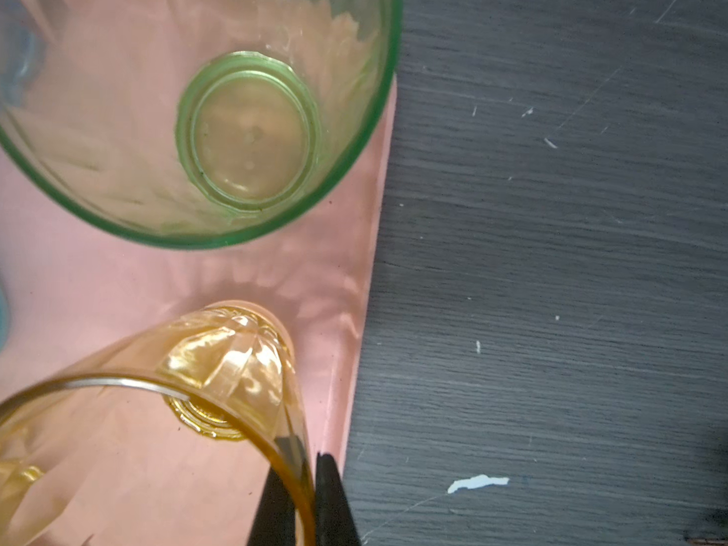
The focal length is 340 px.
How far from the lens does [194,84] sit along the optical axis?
138 mm

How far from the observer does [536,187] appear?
0.578ft

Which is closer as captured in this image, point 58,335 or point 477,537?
point 58,335

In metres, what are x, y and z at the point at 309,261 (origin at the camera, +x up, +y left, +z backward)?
(0.005, 0.027, -0.157)

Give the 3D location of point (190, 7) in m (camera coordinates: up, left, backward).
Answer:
(0.106, 0.074, -0.134)

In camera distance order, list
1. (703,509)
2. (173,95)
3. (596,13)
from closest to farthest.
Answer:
1. (173,95)
2. (596,13)
3. (703,509)

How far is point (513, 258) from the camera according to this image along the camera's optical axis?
0.585 ft

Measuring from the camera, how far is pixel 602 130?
0.178 metres

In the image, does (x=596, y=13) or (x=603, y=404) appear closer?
(x=596, y=13)

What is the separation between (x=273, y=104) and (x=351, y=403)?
135 millimetres

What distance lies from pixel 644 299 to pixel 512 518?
0.425 feet

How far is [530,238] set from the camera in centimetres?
17.9

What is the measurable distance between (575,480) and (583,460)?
0.012 m

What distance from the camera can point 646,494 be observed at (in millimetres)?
208

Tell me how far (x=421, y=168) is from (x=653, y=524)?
0.752 ft

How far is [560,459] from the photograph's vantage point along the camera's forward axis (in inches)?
7.75

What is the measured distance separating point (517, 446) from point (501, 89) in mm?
170

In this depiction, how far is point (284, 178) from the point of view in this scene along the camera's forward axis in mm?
151

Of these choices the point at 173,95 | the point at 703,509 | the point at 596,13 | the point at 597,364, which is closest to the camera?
the point at 173,95

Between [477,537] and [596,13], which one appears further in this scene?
[477,537]

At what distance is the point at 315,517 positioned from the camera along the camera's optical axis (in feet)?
0.224

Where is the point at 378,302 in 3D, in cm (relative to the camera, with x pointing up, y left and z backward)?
(-1.4, -0.6, -16.9)

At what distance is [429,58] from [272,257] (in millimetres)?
112
